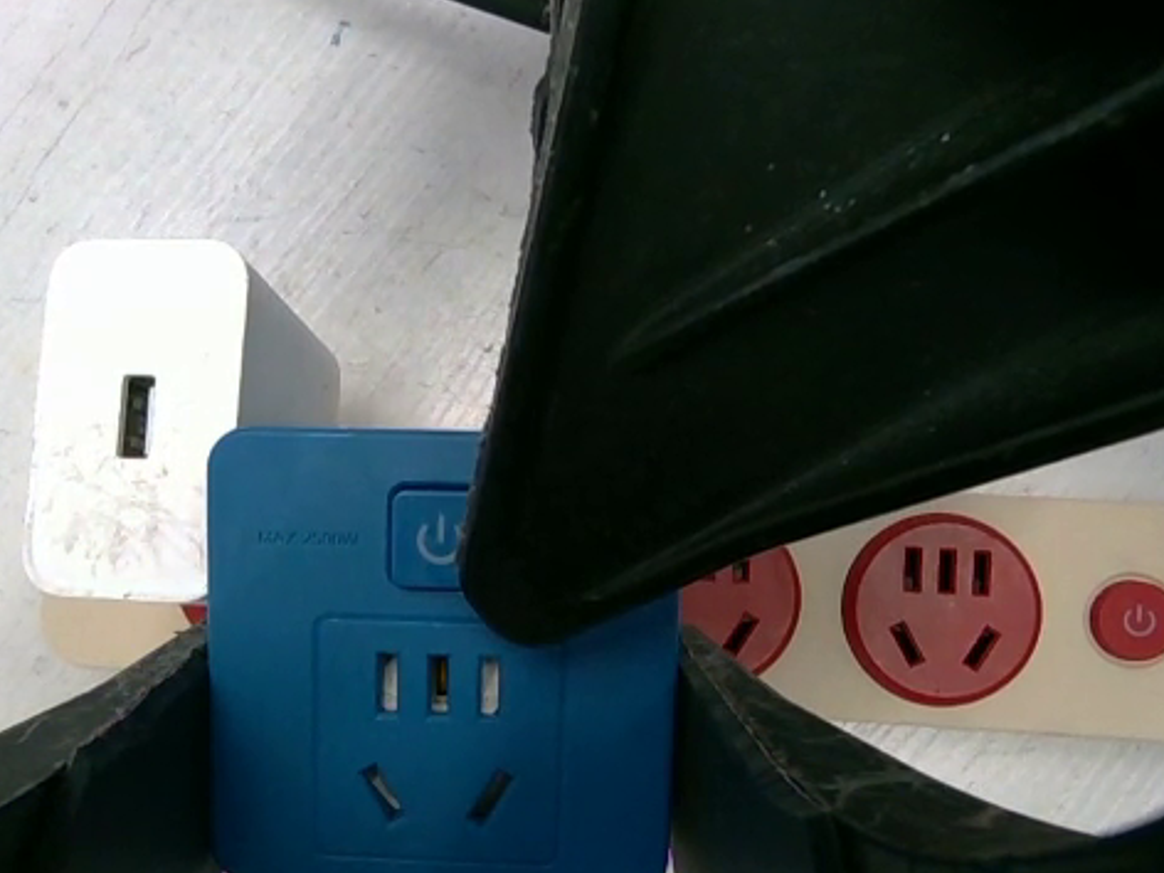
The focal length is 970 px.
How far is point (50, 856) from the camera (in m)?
0.085
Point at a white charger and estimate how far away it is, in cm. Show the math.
Pixel: (168, 346)
Opposite edges: (168, 604), (202, 240)
Span in pixels = √((202 - 168)² + (604 - 240)²) = 366 px
Real span ≈ 5.4 cm
Depth = focal length · real span / span in pixels = 970 · 5.4 / 366 = 14.3 cm
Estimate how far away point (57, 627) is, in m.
0.234
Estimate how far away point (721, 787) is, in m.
0.109
